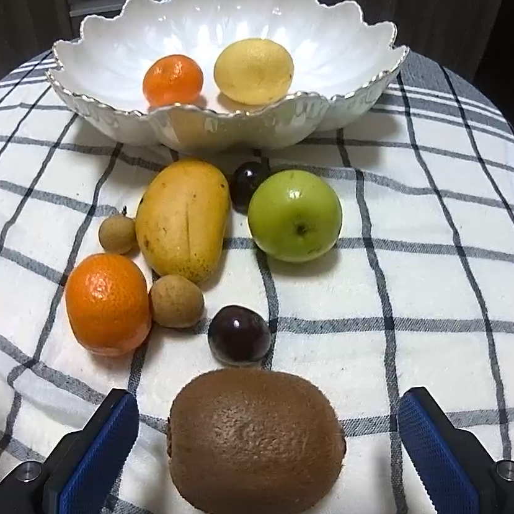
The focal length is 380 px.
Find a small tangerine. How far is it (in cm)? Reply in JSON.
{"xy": [173, 79], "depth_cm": 24.4}
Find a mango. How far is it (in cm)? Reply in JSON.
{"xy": [183, 219], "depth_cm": 18.2}
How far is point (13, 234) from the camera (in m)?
0.208
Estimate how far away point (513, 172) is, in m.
0.275
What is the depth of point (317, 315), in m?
0.191
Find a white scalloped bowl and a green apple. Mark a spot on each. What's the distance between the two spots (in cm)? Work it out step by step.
White scalloped bowl: pixel (113, 47), depth: about 28.7 cm
Green apple: pixel (294, 214), depth: about 17.9 cm
Gap in the image plane: about 24.9 cm
Depth gap = 28.7 - 17.9 = 10.8 cm
Total distance = sqrt(gap in the image plane^2 + depth gap^2) = sqrt(24.9^2 + 10.8^2) = 27.1 cm
